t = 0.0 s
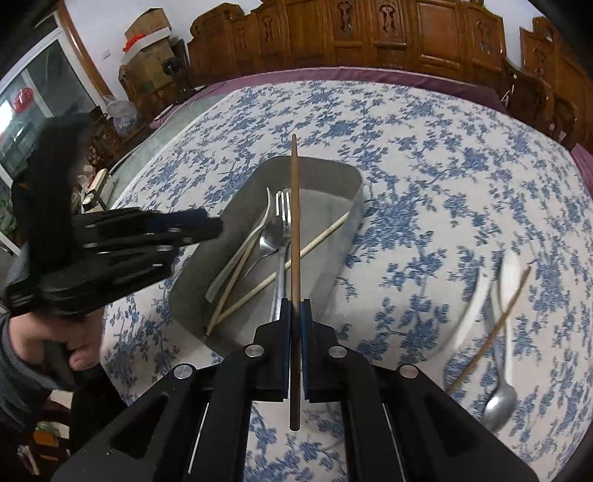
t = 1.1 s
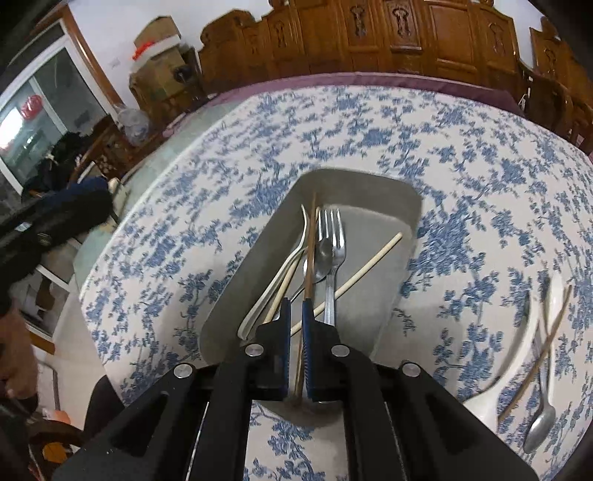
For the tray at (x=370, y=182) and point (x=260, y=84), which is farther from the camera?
Point (x=260, y=84).
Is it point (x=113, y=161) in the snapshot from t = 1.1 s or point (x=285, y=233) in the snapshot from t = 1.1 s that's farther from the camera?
Point (x=113, y=161) in the snapshot from t = 1.1 s.
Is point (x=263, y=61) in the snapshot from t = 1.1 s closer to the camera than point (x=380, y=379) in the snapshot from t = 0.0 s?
Nope.
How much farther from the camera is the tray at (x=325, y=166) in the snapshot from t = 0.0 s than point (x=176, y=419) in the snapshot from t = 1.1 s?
189 mm.
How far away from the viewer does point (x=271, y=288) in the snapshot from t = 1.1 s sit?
212 mm.
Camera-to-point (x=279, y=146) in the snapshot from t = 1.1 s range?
375 mm.
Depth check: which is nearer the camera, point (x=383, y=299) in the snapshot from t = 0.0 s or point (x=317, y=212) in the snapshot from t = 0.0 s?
Point (x=383, y=299) in the snapshot from t = 0.0 s.
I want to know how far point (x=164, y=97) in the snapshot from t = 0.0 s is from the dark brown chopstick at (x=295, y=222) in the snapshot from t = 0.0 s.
1876 mm.
